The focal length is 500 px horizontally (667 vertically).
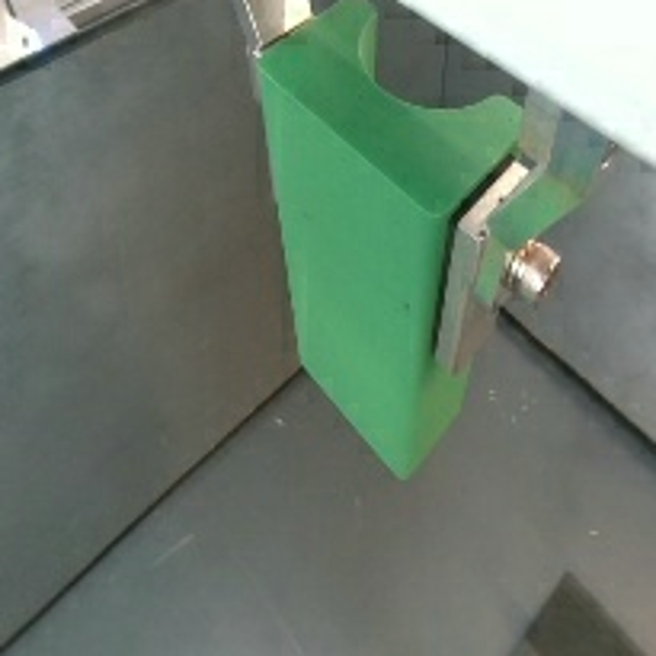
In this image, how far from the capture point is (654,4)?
2.35 inches

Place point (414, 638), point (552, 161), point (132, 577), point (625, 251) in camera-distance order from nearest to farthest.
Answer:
point (552, 161) → point (414, 638) → point (132, 577) → point (625, 251)

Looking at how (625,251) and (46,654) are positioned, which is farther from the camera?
(625,251)

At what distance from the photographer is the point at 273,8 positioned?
127 mm

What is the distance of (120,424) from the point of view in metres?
0.324

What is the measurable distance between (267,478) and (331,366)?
192mm

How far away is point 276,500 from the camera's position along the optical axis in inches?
13.42

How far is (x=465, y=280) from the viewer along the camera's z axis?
4.24 inches

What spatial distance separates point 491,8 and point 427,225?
1.35 inches

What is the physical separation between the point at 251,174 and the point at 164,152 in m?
0.059

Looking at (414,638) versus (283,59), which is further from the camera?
(414,638)

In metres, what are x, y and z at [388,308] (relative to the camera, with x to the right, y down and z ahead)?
(0.016, -0.004, 0.129)

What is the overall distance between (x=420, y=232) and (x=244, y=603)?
0.853 ft

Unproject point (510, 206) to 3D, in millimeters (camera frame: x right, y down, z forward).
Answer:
(36, -18, 97)

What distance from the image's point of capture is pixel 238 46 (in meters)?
0.355

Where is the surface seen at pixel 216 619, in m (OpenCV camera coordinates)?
(-0.069, 0.135, 0.305)

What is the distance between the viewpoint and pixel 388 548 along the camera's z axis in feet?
1.056

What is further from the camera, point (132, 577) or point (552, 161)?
point (132, 577)

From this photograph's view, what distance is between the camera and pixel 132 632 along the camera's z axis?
0.303 metres

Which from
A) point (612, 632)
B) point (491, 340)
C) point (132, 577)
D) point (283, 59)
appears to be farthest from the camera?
point (491, 340)

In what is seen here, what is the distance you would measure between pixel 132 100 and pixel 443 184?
0.279 metres

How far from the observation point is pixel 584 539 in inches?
12.56

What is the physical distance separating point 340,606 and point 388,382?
0.196 metres
